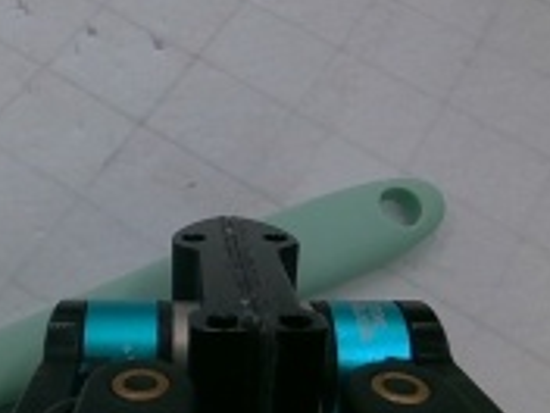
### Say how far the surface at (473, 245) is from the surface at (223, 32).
6.5cm.

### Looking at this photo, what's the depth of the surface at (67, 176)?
12.1cm.

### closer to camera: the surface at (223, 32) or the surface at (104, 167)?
The surface at (104, 167).

